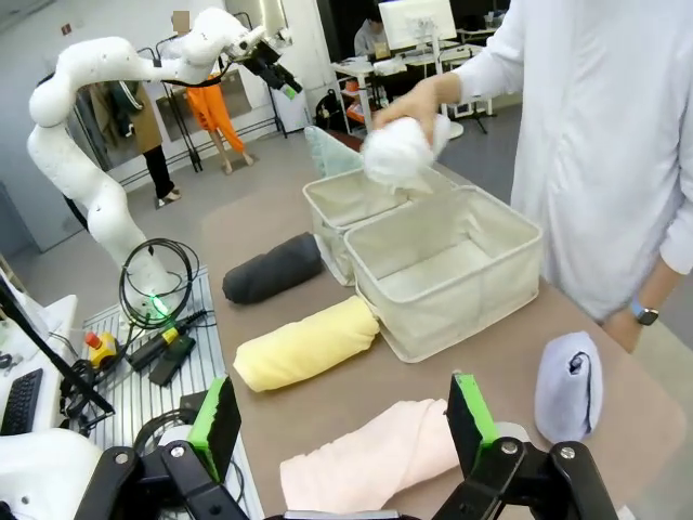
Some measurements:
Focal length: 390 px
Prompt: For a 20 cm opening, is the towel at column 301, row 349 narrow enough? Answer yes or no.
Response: Yes.

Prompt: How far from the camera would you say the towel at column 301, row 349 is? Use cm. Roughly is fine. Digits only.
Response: 59

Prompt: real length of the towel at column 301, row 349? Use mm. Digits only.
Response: 227

